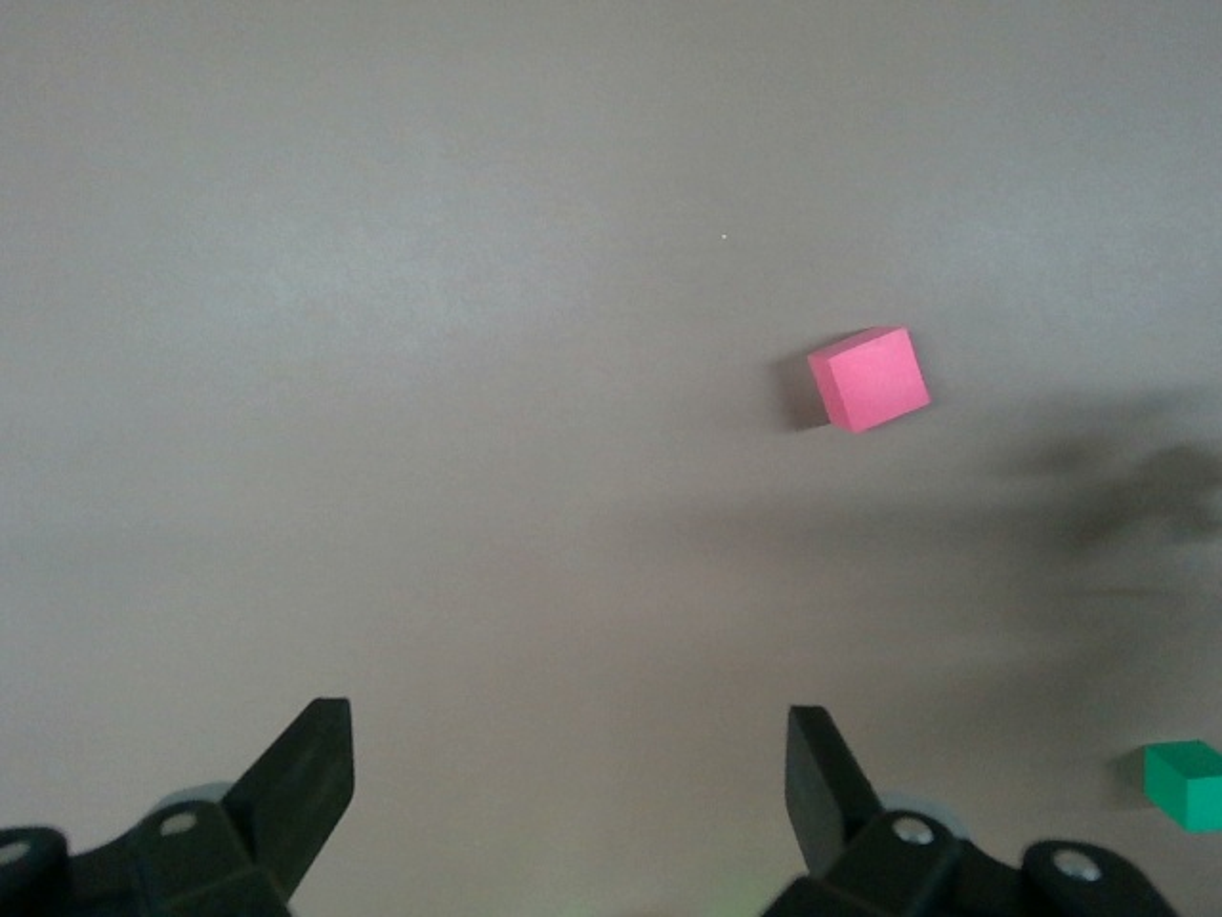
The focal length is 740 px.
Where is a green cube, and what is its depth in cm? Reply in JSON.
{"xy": [1180, 768], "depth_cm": 61.3}
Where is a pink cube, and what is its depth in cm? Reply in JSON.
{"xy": [867, 373], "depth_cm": 53.1}
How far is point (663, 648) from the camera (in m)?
0.634
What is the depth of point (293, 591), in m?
0.629
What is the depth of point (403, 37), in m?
0.547
